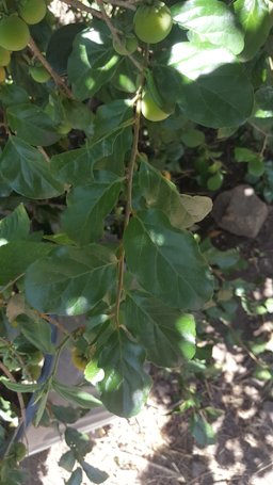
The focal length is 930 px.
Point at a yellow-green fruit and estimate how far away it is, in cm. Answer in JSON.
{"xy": [151, 109], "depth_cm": 69.5}
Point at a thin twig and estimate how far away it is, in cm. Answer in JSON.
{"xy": [50, 69], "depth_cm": 78.8}
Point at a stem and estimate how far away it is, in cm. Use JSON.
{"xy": [128, 201], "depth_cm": 71.2}
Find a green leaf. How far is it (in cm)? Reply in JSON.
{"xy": [166, 261], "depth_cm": 65.8}
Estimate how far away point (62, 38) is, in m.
0.865
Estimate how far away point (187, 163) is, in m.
1.739
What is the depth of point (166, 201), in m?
0.718
